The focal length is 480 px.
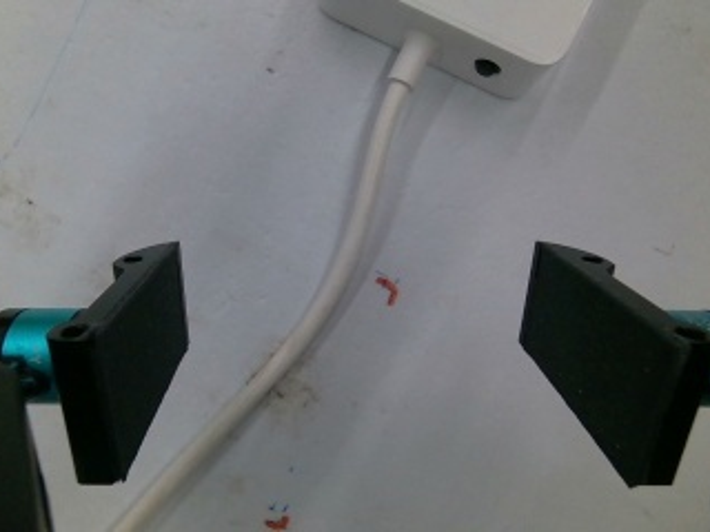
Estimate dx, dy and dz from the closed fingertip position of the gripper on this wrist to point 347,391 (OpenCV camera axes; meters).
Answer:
(-0.003, 0.039, 0.063)

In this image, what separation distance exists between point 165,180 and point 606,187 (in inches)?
6.46

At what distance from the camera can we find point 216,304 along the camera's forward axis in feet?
0.573

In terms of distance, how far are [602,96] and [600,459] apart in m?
0.133

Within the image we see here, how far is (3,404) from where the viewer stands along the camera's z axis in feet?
0.187

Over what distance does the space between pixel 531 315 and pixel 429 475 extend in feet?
0.294

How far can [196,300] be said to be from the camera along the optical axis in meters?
0.174

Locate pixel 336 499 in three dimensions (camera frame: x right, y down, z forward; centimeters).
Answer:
(-0.7, 8.5, 17.4)

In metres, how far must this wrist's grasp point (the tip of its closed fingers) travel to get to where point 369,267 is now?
0.066

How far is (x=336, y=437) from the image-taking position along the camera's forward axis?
175mm

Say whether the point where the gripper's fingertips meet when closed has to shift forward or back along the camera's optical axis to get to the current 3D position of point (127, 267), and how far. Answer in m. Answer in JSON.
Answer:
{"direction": "back", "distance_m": 0.023}

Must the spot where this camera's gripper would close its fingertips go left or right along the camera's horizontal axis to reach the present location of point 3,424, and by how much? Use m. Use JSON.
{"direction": "left", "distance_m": 0.043}

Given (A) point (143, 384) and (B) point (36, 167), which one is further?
(B) point (36, 167)

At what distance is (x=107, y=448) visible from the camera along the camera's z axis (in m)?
0.070

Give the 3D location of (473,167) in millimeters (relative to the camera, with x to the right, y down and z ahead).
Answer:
(43, -37, 182)

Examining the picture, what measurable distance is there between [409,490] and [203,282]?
0.352ft

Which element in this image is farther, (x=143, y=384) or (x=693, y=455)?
(x=693, y=455)

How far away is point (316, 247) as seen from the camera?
0.178m

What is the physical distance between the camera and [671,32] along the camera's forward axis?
189mm

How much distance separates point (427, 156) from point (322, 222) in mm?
46

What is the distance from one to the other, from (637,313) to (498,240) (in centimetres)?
10.5

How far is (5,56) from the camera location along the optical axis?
0.569 feet

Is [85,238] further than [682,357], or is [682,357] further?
[85,238]

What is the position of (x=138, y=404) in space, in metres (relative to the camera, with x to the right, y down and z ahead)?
(-0.037, 0.024, 0.079)

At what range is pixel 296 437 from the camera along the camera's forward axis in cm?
17.4
